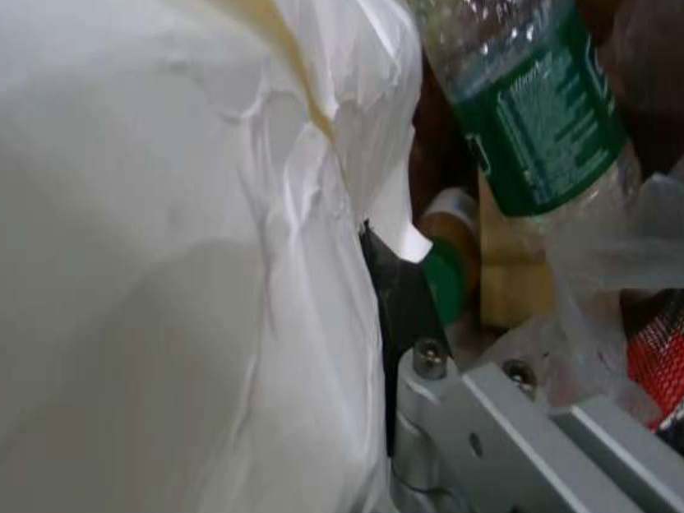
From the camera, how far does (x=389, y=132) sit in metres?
0.139

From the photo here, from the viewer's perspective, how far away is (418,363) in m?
0.094

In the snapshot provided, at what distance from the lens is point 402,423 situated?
0.307ft

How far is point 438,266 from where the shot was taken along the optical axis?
0.890ft

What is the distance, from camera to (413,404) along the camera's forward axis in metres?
0.092

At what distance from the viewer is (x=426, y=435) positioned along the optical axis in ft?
0.301

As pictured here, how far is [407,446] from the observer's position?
0.310ft

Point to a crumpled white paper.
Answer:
(159, 256)

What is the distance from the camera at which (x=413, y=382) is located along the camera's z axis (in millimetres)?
91
